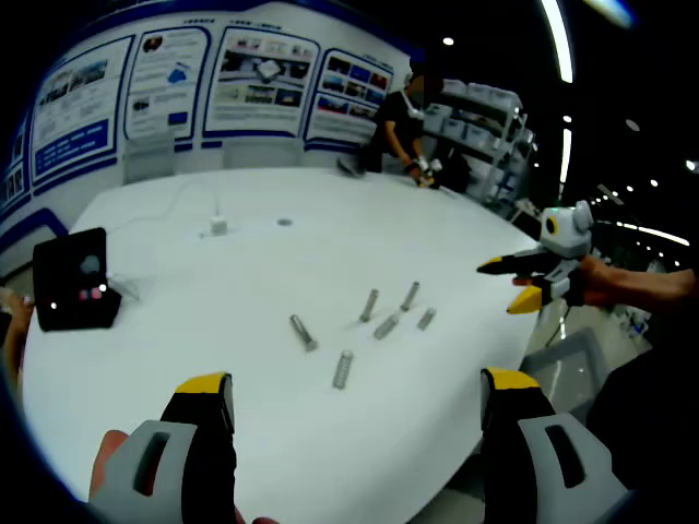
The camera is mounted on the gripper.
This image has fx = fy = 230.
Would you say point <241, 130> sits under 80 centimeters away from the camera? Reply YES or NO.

NO.

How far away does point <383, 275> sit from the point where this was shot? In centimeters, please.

About 47.3 centimeters.

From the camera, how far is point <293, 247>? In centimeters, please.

About 47.9 centimeters.

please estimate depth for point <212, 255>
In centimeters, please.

About 38.8 centimeters.

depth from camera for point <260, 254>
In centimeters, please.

About 42.9 centimeters.

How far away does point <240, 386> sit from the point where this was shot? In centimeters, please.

About 21.9 centimeters.

